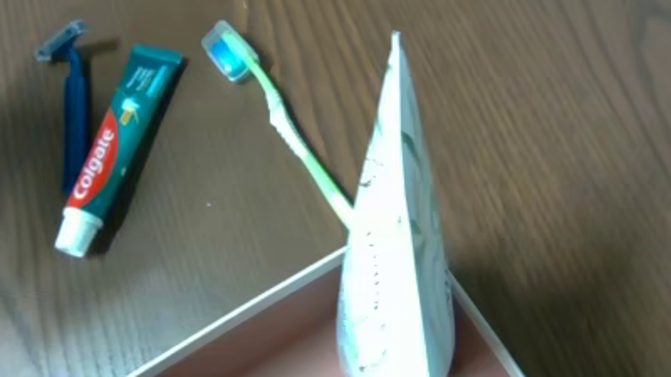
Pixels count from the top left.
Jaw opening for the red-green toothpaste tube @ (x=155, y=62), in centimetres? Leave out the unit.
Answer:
2.4
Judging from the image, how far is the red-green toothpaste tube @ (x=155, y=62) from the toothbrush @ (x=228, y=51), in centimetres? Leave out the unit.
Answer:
4.9
